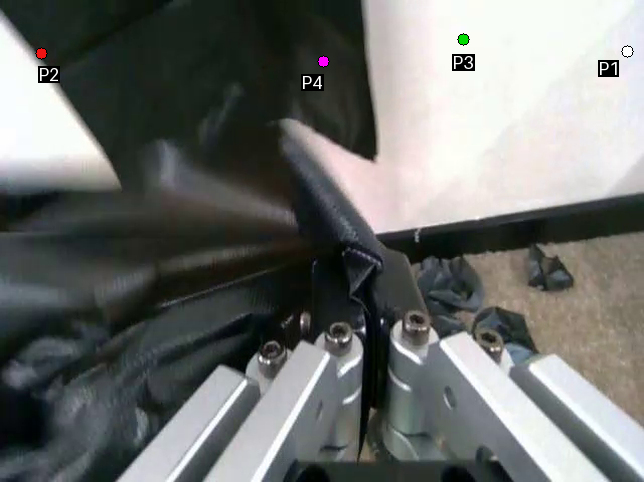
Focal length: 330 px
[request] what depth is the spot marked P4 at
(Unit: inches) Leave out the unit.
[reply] 10
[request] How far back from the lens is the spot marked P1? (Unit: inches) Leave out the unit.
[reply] 11
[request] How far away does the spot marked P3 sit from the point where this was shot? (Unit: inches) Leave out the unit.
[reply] 11
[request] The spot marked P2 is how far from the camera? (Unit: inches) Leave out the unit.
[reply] 10
